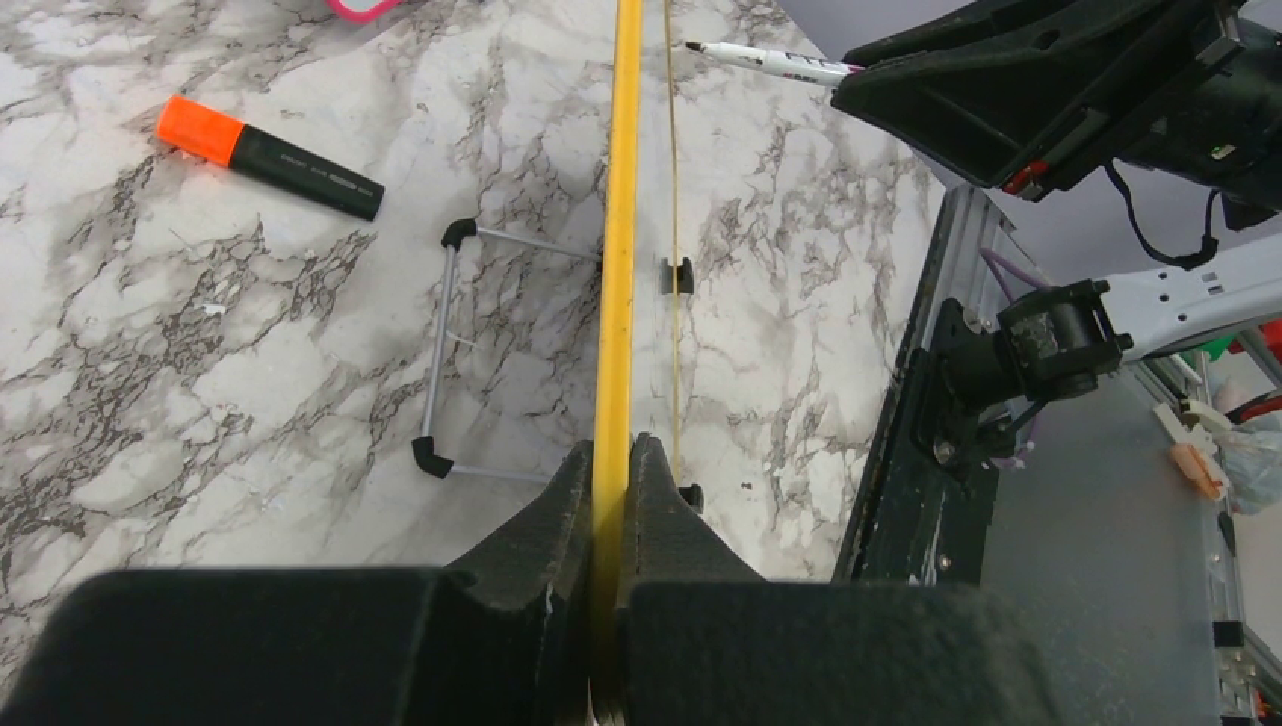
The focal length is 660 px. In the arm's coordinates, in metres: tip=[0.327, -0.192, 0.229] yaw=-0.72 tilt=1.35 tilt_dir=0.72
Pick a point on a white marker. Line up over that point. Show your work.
White marker: at (794, 67)
Where the gripper would land: (411, 576)
Error right in the picture ≈ 0.088 m
Error up in the picture ≈ 0.191 m
Picture right, in the arm's axes = (cos(yaw), sin(yaw)) = (cos(-0.72), sin(-0.72)) = (0.752, -0.659)
Picture up, in the arm's axes = (-sin(yaw), cos(yaw)) = (0.659, 0.752)
Move = error right × picture right + error up × picture up = 0.088 × (0.752, -0.659) + 0.191 × (0.659, 0.752) = (0.192, 0.086) m
Goal = tip + move = (0.327, -0.192) + (0.192, 0.086) = (0.519, -0.106) m
Distance to move = √(0.192² + 0.086²) = 0.210 m
Lined up to begin with (within 0.02 m)? 0.210 ≥ 0.02, so no
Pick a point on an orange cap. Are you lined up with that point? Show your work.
Orange cap: at (194, 127)
Where the gripper would land: (411, 576)
Error right in the picture ≈ -0.141 m
Error up in the picture ≈ 0.201 m
Picture right, in the arm's axes = (cos(yaw), sin(yaw)) = (cos(-0.72), sin(-0.72)) = (0.752, -0.659)
Picture up, in the arm's axes = (-sin(yaw), cos(yaw)) = (0.659, 0.752)
Move = error right × picture right + error up × picture up = -0.141 × (0.752, -0.659) + 0.201 × (0.659, 0.752) = (0.026, 0.244) m
Goal = tip + move = (0.327, -0.192) + (0.026, 0.244) = (0.353, 0.052) m
Distance to move = √(0.026² + 0.244²) = 0.245 m
Lined up (within 0.02 m)? 0.245 ≥ 0.02, so no
